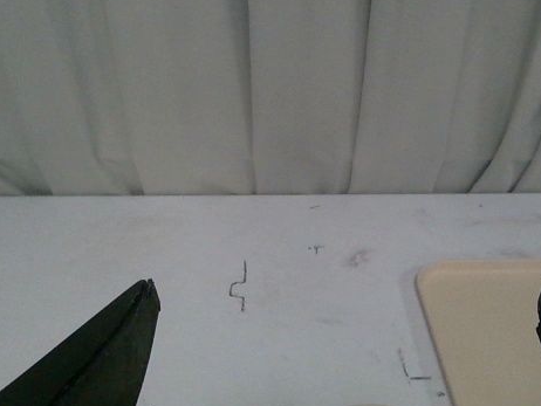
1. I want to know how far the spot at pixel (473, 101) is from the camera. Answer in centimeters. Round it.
51 centimeters
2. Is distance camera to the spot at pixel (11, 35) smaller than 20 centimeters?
Nope
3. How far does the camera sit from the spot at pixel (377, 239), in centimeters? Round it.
53 centimeters
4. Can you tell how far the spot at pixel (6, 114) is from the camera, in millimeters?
543 millimeters
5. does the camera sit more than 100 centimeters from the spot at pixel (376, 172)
Nope
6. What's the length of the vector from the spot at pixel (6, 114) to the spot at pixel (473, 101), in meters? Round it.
0.53 meters
